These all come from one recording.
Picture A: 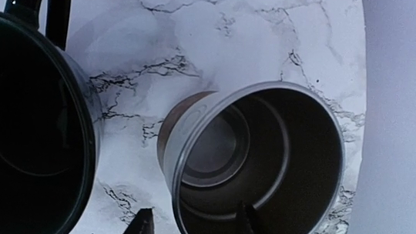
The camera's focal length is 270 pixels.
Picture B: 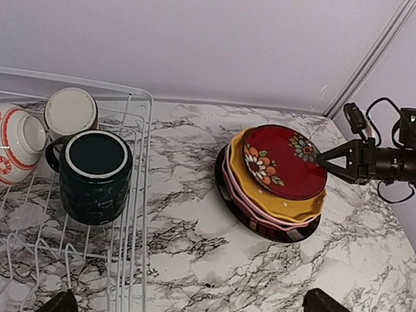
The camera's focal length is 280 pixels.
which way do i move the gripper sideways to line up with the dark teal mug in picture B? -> left
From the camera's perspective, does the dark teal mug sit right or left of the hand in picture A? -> left
